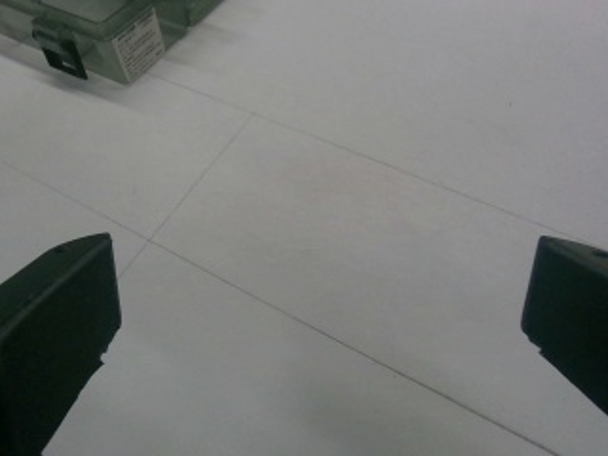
Q1. Which of these two is further from the camera: the surface at (261, 301), the surface at (171, 31)?
A1. The surface at (171, 31)

Q2. Which of these two is further from the camera: the surface at (240, 61), the surface at (534, 420)?
A2. The surface at (240, 61)

Q3. Which of these two is further from the camera: the surface at (244, 35), the surface at (341, 126)?
A3. The surface at (244, 35)

Q4. Depth of the small white label near (139, 46) from the viewer?
A4. 22.9 cm

Q5. Find the distance between the surface at (57, 71) and the camera.
A5. 24.6 cm

